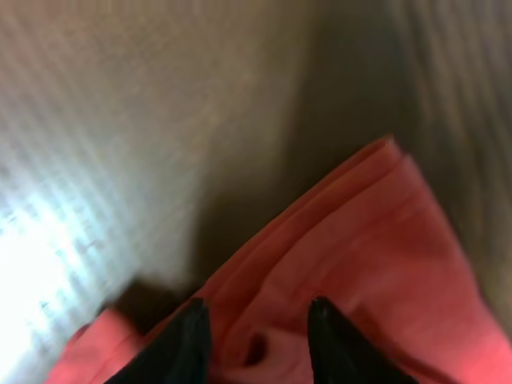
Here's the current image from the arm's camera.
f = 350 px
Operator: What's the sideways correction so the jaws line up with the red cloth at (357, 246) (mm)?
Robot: Close to 40 mm to the right.
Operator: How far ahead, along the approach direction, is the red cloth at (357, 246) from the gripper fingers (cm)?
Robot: That'd be 4.4 cm.
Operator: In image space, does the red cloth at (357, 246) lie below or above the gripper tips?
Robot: The red cloth at (357, 246) appears above the gripper tips in the shot.
